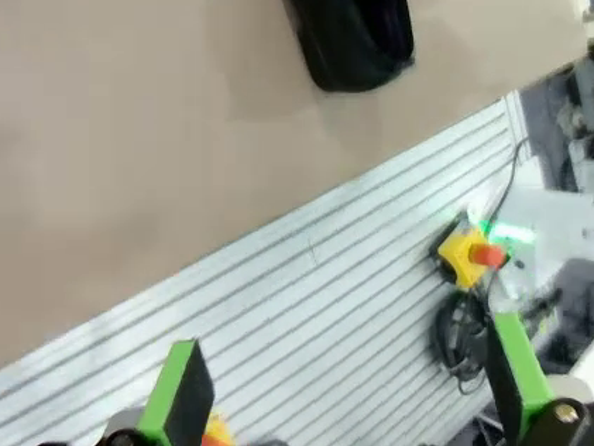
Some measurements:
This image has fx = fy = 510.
Looking at this photo, is the spot at pixel <172, 333> farther from the camera than the spot at pixel <71, 122>?
Yes
Roughly how far is the spot at pixel <529, 264> from the spot at pixel <96, 380> in the actual scene? Give it in cm.
Approx. 70.6 centimetres
Say the depth of the spot at pixel <529, 264>. Give it in cm.
Approx. 83.1 centimetres
How far back from the lens is the spot at pixel <545, 124>? Give it in cm.
Approx. 225.6 centimetres
Can you tell me which is farther away, the spot at pixel <96, 380> or the spot at pixel <253, 198>?
The spot at pixel <96, 380>
What's the distance from my viewpoint to the spot at pixel <165, 441>? Give it in cm.
Approx. 11.5 centimetres
how far is the spot at pixel <253, 198> from the spot at pixel <172, 333> in real life
Give it in cm.
Approx. 22.2 centimetres
